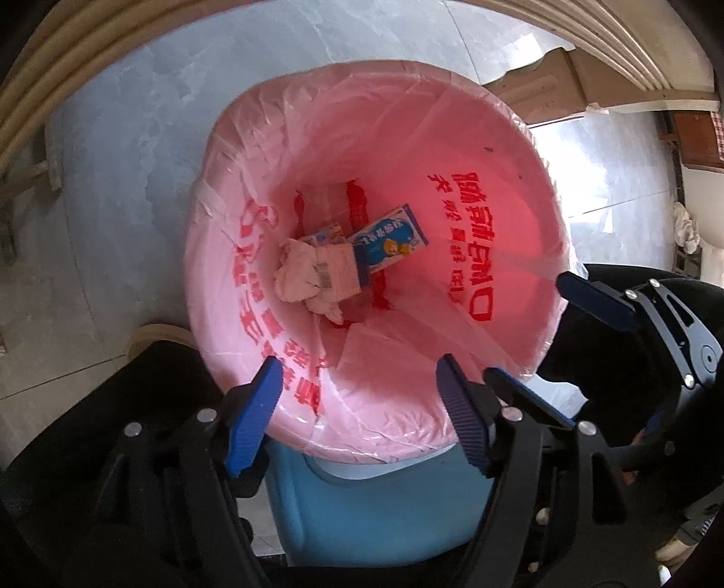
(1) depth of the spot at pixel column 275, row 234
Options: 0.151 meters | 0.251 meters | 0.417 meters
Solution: 0.251 meters
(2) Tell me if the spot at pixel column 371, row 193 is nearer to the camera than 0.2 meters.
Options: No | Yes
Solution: No
